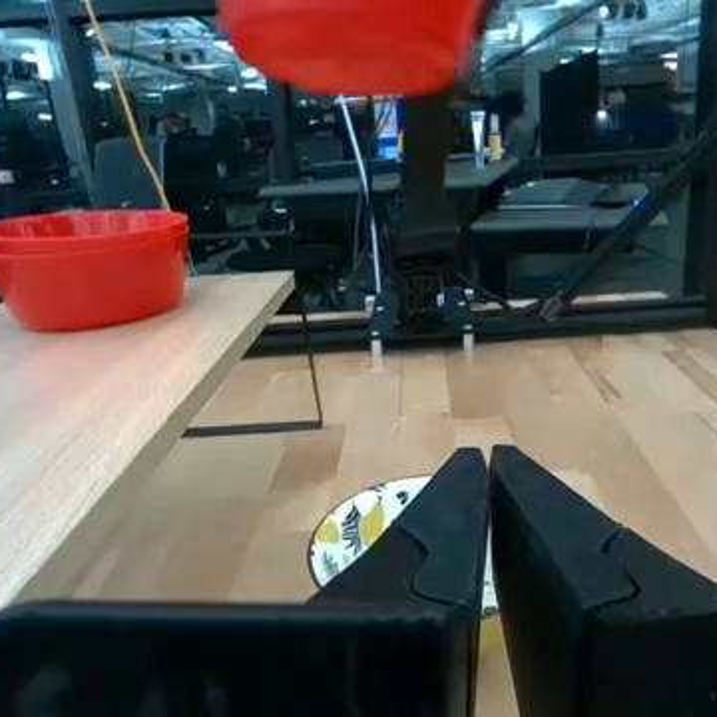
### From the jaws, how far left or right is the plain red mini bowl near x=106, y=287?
left 19.6cm

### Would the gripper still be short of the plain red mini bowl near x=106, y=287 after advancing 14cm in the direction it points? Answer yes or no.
yes

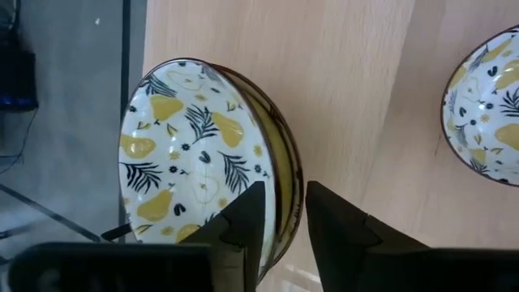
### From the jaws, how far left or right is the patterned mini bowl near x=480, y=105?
right 18.7cm

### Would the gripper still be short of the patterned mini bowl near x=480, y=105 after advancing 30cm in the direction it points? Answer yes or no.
no

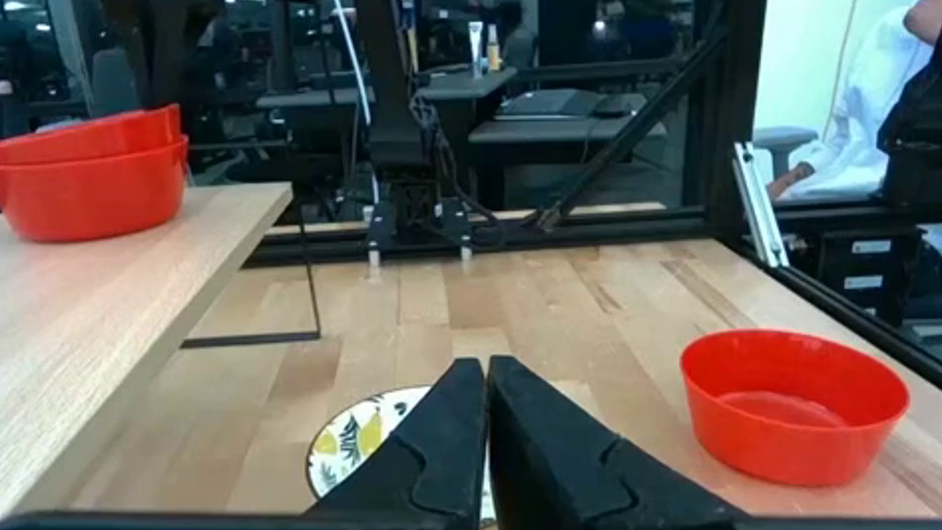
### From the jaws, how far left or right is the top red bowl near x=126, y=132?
left 18.5cm

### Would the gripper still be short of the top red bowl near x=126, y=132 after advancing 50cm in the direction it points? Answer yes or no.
no

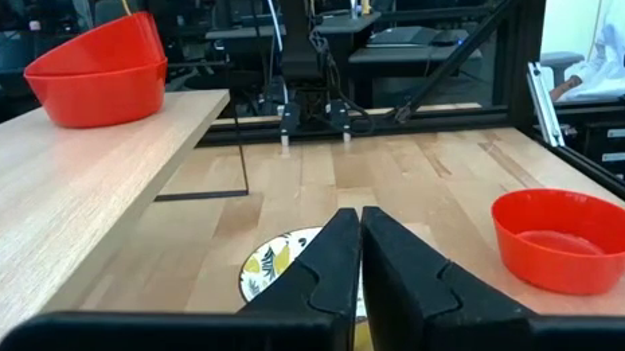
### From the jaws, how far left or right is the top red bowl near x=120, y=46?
left 18.3cm

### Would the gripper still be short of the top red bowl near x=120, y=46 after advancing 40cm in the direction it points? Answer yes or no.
no

